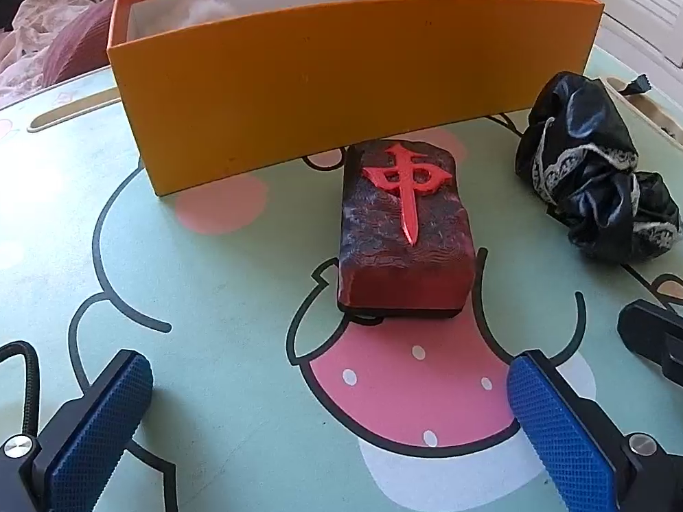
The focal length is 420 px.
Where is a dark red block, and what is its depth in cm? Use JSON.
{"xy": [391, 274], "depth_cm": 11.7}
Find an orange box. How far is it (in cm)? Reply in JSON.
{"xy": [319, 61], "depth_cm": 15.3}
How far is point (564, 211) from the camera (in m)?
0.15
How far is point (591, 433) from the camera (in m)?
0.07
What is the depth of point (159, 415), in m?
0.11
